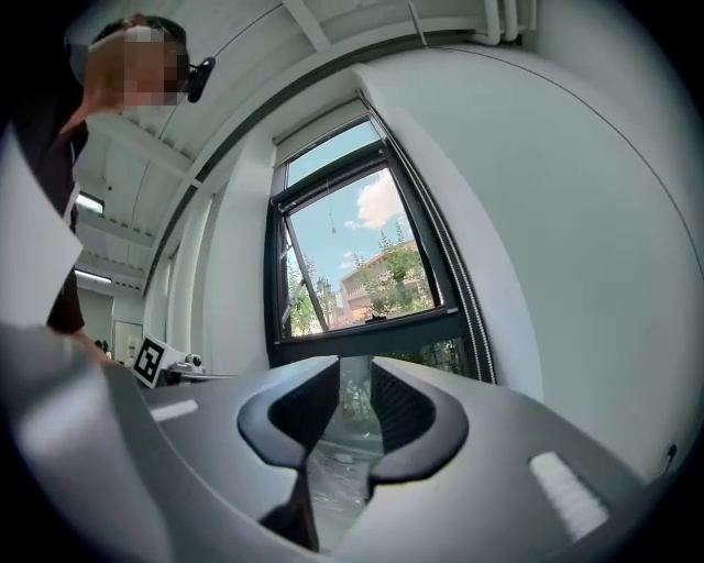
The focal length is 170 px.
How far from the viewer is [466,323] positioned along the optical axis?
0.413m

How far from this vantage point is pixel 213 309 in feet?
1.480

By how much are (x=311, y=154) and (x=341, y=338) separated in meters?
1.275

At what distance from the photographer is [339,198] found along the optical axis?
879 mm

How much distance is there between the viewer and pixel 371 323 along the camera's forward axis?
1.718 feet

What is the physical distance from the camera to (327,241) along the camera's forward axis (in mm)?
868

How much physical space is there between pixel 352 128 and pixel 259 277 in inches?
47.08

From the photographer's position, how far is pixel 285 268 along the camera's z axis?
2.835 ft

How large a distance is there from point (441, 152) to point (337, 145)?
102.3 centimetres

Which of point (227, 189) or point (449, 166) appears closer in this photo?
point (449, 166)

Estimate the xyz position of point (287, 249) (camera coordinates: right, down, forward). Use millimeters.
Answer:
(-405, -169, 915)

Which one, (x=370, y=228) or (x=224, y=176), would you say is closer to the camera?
(x=370, y=228)

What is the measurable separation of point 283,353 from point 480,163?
2.809 ft

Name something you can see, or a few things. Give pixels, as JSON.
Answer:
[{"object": "window", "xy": [353, 264]}]

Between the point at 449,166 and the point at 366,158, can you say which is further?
the point at 366,158

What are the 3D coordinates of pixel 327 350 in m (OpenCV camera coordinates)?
(-0.108, 0.258, 0.564)

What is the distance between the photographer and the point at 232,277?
55.4 centimetres

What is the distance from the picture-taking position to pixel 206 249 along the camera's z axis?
39.38 inches
